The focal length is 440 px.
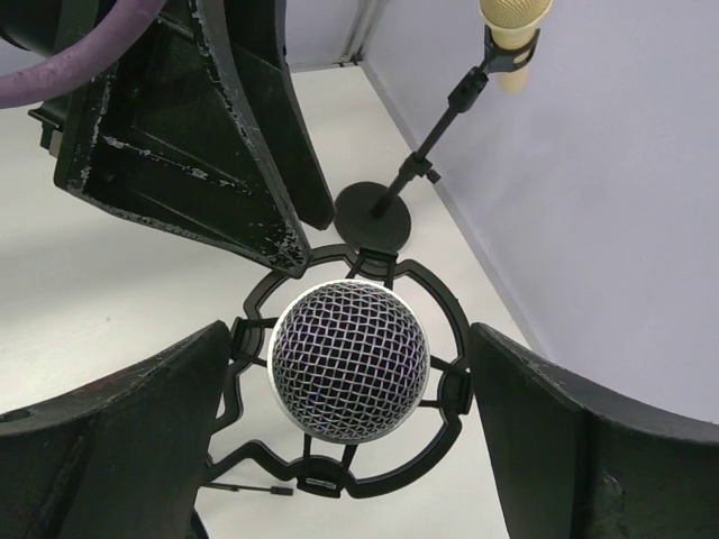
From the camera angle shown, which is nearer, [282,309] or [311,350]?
[311,350]

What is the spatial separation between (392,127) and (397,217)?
0.185 m

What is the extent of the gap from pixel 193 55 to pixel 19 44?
2.68 inches

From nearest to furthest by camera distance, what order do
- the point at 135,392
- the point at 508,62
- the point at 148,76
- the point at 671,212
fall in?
the point at 135,392
the point at 148,76
the point at 508,62
the point at 671,212

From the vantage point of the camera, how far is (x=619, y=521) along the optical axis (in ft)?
0.222

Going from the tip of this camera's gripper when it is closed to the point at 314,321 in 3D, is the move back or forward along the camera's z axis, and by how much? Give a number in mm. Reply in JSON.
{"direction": "back", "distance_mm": 18}

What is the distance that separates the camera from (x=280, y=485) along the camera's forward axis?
0.445m

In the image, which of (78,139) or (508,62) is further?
(508,62)

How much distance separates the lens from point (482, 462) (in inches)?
20.91

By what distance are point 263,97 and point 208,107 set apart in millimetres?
49

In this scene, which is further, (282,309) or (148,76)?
(282,309)

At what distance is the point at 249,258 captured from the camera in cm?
16.4

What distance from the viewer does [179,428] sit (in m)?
0.106

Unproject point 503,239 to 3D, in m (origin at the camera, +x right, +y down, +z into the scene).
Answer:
(0.216, -0.050, 0.658)

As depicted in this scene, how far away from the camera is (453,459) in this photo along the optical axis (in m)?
0.519

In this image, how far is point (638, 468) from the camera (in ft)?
0.201

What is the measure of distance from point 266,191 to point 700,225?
1.564 feet

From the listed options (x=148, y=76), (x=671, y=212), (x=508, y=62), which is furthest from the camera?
(x=671, y=212)

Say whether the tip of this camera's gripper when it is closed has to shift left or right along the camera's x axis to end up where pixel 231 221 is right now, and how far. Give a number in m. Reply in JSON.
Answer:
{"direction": "left", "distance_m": 0.042}

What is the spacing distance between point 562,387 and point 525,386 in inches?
0.44

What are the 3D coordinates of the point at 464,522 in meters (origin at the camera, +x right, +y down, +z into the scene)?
(0.119, 0.282, 0.493)

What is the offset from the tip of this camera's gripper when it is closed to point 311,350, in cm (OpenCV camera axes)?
(-1.0, 0.3, -2.0)

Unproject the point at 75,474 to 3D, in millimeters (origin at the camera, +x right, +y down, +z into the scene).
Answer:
(-43, 31, 67)

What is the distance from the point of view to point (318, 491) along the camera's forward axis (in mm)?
162

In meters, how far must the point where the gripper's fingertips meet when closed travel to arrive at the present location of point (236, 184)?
0.064

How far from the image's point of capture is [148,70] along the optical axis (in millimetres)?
138

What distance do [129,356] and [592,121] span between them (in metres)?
0.567
